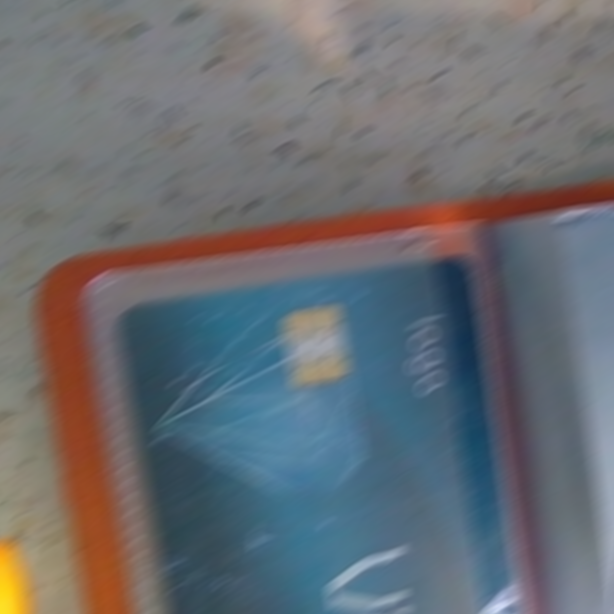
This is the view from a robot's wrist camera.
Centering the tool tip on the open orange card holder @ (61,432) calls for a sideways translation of 0.048 m left.
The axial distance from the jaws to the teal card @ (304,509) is 0.018 m.
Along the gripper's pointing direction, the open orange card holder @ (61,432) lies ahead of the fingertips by 0.019 m.
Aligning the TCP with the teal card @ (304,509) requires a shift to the left.
